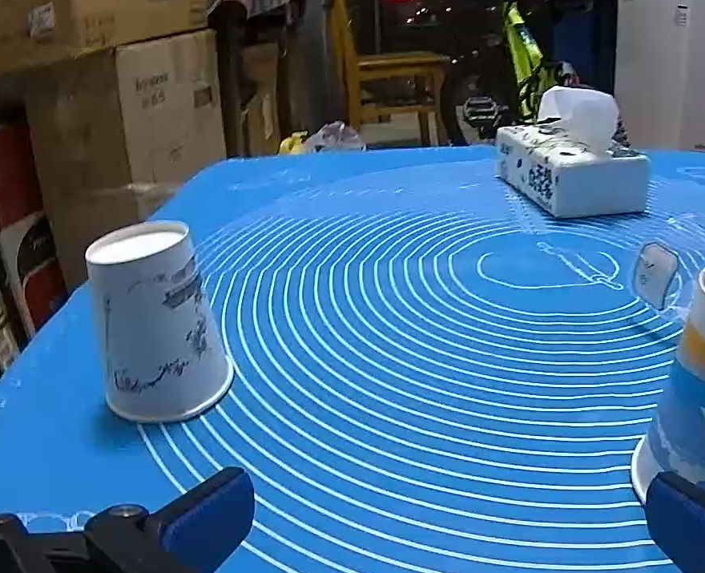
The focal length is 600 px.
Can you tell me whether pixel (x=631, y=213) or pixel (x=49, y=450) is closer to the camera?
Pixel (x=49, y=450)
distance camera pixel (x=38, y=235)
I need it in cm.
~110 cm
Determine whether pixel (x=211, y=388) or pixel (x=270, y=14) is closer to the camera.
Pixel (x=211, y=388)
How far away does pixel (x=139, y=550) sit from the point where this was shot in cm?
~8 cm
